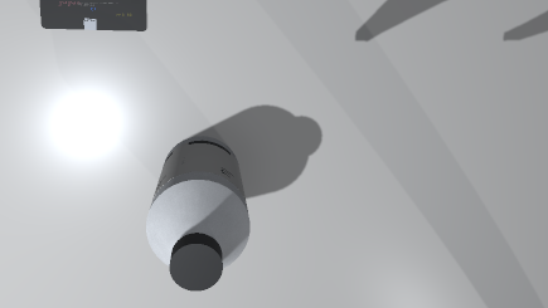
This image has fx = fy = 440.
- Which is the closer of the two, the bottle located at column 198, row 213 or the spot at pixel column 66, row 146?
- Of the spot at pixel column 66, row 146 and the bottle located at column 198, row 213, the one nearer the lens is the bottle located at column 198, row 213.
- Give an estimate of the distance between the spot at pixel column 528, row 200 and the spot at pixel column 253, row 166.
- A straight line from the spot at pixel column 528, row 200 to the spot at pixel column 253, row 166 would be 0.266 m long.
- What's the camera depth reading for the spot at pixel column 126, row 19?
- The estimated depth of the spot at pixel column 126, row 19 from the camera is 0.350 m.
- Which is the closer of the two, the spot at pixel column 530, row 306 or the spot at pixel column 294, row 92?
- In the comparison between the spot at pixel column 530, row 306 and the spot at pixel column 294, row 92, the closer to the camera is the spot at pixel column 294, row 92.
- Distance of the spot at pixel column 528, row 200 from the lens?
- The range from the camera to the spot at pixel column 528, row 200 is 0.452 m.
- What distance is there between the spot at pixel column 481, row 213 and the bottle located at column 198, row 213?
- Straight-line distance, the spot at pixel column 481, row 213 to the bottle located at column 198, row 213: 0.304 m.
- How much distance separates the camera from the spot at pixel column 481, row 213?
- The spot at pixel column 481, row 213 has a depth from the camera of 0.450 m.
